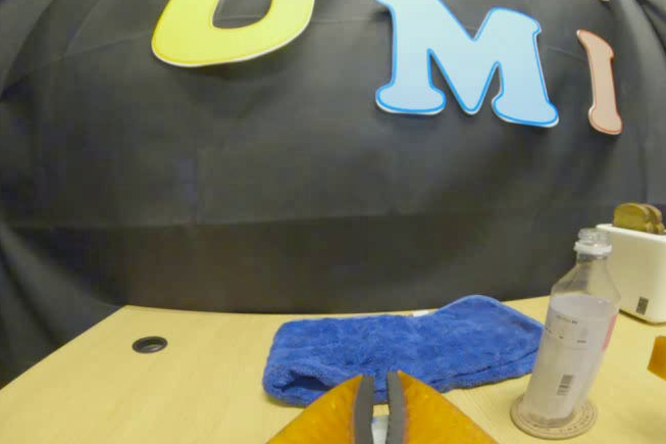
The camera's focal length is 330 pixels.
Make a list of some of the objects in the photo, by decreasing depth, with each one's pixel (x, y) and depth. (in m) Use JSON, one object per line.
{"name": "blue towel", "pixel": [471, 341], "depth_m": 0.387}
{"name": "round coaster", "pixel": [584, 416], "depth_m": 0.232}
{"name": "clear plastic bottle", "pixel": [583, 305], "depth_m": 0.208}

